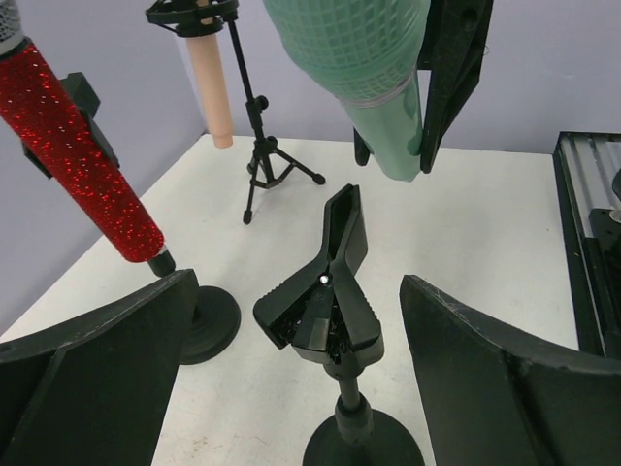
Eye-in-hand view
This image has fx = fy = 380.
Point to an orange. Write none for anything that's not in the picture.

none

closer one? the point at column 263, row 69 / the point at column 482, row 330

The point at column 482, row 330.

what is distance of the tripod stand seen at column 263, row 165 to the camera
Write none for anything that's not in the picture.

629 mm.

